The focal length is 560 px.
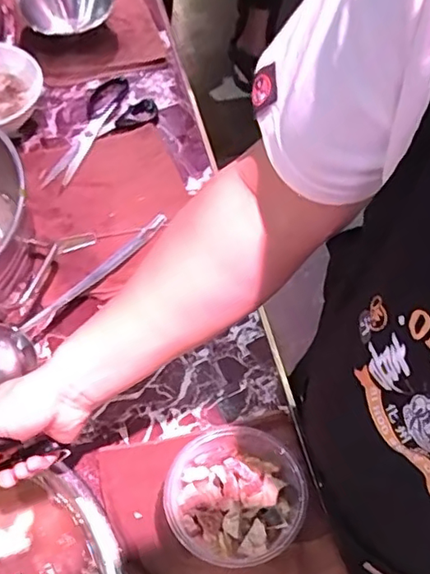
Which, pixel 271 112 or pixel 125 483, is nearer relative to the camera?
pixel 271 112

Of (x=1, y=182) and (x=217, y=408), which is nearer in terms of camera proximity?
(x=217, y=408)

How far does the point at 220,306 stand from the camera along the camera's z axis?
0.46 m

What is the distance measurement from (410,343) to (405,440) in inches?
2.54

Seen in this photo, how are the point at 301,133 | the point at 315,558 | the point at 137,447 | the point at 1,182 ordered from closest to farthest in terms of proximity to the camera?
the point at 301,133 → the point at 315,558 → the point at 137,447 → the point at 1,182

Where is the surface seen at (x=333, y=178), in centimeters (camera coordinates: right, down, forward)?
(7.6, -6.4, 37.2)

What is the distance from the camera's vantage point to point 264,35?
2041 mm

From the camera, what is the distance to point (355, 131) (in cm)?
33.7

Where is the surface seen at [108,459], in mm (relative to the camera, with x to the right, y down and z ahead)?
(-117, 192, 594)

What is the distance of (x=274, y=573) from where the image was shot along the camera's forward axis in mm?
529

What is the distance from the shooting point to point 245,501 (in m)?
0.52

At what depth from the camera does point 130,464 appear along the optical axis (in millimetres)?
591

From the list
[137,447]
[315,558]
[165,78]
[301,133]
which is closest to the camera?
[301,133]

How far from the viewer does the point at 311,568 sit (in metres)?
0.53

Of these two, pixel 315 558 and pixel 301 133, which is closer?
pixel 301 133

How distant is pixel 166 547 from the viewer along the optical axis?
0.54 m

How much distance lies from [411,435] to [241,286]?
19.0 cm

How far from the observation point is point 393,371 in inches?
12.58

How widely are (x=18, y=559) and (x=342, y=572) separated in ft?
1.14

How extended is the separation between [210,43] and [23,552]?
2337 mm

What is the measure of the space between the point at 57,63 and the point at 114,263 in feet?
1.35

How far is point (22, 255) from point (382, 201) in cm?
51.3

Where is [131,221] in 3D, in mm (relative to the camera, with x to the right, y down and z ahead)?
(-113, -81, 806)
